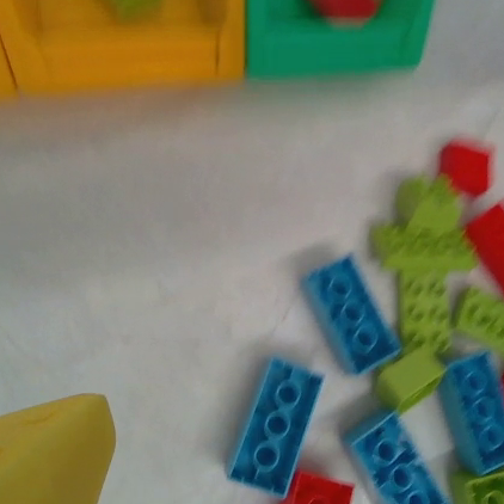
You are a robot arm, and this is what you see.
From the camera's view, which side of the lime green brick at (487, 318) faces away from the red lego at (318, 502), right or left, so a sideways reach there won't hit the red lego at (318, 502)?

right

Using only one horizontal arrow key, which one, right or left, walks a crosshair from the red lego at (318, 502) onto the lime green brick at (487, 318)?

right

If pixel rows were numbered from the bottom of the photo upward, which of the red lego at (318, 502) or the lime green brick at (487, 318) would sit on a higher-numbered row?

the lime green brick

